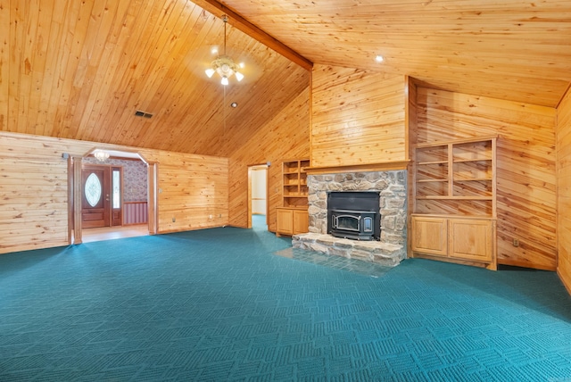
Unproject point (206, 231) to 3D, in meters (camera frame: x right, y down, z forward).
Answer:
(-2.41, 1.24, 7.75)

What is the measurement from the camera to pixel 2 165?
5062 millimetres

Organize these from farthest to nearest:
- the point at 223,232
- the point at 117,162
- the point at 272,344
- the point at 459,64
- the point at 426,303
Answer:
the point at 117,162 → the point at 223,232 → the point at 459,64 → the point at 426,303 → the point at 272,344

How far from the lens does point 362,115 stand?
196 inches

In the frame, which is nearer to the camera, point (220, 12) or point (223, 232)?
point (220, 12)

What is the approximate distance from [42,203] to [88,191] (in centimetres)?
333

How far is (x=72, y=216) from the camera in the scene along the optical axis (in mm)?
5930

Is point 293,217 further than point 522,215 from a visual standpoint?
Yes

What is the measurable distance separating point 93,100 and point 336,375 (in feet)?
19.7

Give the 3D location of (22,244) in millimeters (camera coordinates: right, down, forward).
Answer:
(-5493, 1128, 5297)

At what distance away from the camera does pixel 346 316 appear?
2504mm

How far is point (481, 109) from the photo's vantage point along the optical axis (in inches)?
170

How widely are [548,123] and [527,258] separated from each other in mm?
2103

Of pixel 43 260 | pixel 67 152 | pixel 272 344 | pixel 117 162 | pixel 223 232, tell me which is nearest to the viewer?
pixel 272 344

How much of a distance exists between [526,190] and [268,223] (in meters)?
5.92

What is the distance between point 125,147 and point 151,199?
62.0 inches

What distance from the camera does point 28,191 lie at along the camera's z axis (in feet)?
17.6

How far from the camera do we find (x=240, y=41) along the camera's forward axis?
4809 millimetres

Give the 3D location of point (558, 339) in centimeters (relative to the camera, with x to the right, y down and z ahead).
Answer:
(230, 125, 213)

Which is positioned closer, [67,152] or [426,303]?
[426,303]

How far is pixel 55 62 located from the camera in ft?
13.2

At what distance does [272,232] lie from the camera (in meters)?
7.55

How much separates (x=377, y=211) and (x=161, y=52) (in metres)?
4.85
